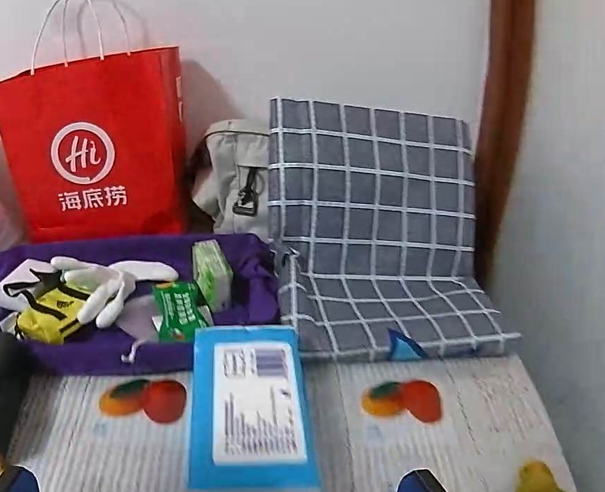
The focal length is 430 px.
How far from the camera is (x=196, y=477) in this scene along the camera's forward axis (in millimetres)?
244

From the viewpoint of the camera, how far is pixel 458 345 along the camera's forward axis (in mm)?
430

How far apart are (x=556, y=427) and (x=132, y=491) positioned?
1.865 feet

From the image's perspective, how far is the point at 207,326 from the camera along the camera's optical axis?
1.393ft

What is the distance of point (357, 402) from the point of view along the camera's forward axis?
1.247 feet

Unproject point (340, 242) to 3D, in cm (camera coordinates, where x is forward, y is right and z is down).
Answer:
(51.3, 4.5, -0.5)

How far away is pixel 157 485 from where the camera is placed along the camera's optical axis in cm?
28.7

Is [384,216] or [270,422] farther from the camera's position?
[384,216]

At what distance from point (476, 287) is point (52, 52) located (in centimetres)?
66.7

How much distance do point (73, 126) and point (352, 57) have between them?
40.2 cm

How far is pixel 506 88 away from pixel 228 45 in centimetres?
42.7

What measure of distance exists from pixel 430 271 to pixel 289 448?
13.41 inches

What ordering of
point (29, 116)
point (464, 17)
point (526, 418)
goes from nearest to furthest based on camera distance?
point (526, 418) < point (29, 116) < point (464, 17)

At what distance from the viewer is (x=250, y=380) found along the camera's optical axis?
0.319m

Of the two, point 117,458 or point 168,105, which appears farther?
point 168,105

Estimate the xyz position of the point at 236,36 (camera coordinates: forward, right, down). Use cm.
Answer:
(56.8, -7.8, -30.6)

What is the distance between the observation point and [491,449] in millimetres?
346

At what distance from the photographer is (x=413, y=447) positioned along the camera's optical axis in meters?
0.342

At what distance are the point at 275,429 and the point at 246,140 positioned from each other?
0.368 meters

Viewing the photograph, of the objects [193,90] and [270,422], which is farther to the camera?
[193,90]

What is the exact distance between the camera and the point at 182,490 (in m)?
0.286

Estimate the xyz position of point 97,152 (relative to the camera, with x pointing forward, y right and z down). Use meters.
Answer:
(0.493, -0.247, -0.128)

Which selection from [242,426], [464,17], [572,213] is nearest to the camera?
[242,426]
